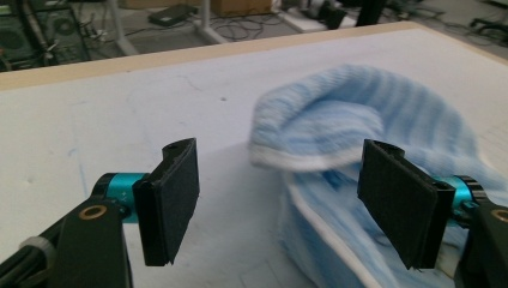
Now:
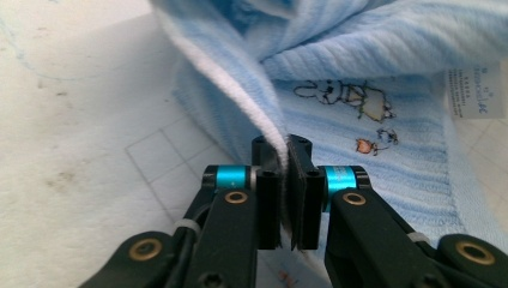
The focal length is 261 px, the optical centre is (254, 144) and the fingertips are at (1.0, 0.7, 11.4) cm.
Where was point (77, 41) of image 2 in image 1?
[199, 163]
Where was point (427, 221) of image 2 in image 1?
out of view
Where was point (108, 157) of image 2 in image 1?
[226, 283]
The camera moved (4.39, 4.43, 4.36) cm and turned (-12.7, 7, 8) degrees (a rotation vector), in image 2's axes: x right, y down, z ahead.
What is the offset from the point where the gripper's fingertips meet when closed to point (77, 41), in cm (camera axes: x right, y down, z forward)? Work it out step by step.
Match in image 1: (199, 163)
Lens distortion: small
Corrected for the turn = (199, 163) rotated by (12.7, -7, -8) degrees = (163, 115)
Parallax in x = 163 − 77 = 86 px
Pixels from centre = 163 − 254 = -91 px
Depth = (focal length × move right − pixels from centre × move ahead) / parallax = (261 × 4.39 − (-91) × 4.36) / 86 = (1145.79 − (-396.76)) / 86 = 1542.55 / 86 = 17.9 cm
Right of the camera ≈ -12.3 cm
Down from the camera ≈ -7.2 cm
From the fingertips = (right, down, depth) − fingertips = (-12.3, -7.2, 17.9) − (1.0, 0.7, 11.4) = (-13.3, -7.9, 6.5) cm
Between the fingers? no
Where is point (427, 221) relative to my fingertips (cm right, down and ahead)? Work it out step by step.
Match in image 1: out of view, so can't triangulate
Estimated depth ≈ 12.4 cm
Right of the camera = (x − centre x) × depth / focal length = (427 − 254) × 12.4 / 261 = 8.2 cm
Down from the camera = (y − centre y) × depth / focal length = (221 − 144) × 12.4 / 261 = 3.7 cm
From the fingertips = (right, down, depth) − fingertips = (8.2, 3.7, 12.4) − (1.0, 0.7, 11.4) = (7.2, 3.0, 1.0) cm
Between the fingers? no
